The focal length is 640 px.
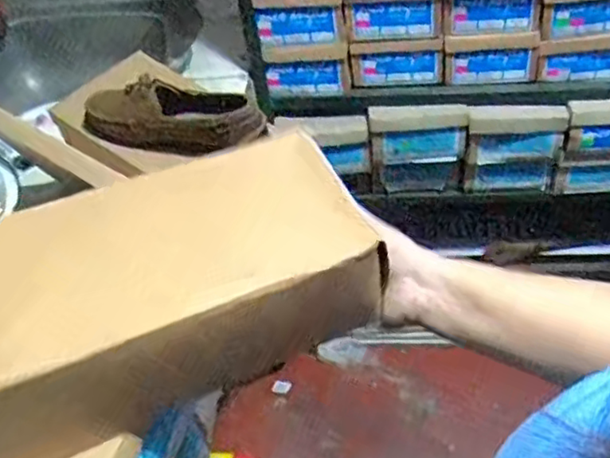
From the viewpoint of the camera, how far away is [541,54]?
1.03 meters

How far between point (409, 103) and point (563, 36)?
282mm

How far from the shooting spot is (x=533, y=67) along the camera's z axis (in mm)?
1047

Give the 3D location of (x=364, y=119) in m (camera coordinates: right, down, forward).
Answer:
(0.106, -0.194, 1.104)

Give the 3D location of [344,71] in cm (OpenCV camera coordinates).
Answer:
(6.8, -26.6, 105.8)

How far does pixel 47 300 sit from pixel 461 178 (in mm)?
872

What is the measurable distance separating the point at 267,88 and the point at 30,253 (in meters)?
0.69

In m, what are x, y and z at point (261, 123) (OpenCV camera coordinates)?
(-0.049, -0.126, 0.761)

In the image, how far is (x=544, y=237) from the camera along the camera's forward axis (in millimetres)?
1345

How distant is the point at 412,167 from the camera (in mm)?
1152

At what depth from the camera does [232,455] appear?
56.16 inches

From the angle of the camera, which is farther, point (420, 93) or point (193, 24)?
point (193, 24)

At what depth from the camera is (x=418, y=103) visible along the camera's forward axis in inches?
42.52

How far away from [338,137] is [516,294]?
70.5cm

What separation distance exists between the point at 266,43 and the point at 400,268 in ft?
2.18

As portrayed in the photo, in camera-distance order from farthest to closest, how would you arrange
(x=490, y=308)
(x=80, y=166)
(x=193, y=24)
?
(x=193, y=24), (x=80, y=166), (x=490, y=308)

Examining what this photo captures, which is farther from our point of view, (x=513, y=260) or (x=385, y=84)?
(x=513, y=260)

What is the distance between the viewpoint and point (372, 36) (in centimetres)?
102.6

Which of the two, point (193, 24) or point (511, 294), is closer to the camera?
point (511, 294)

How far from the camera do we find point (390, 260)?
18.48 inches

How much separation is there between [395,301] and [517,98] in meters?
0.74

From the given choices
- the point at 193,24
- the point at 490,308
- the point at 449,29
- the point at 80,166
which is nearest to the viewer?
the point at 490,308

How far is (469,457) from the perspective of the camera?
1427mm
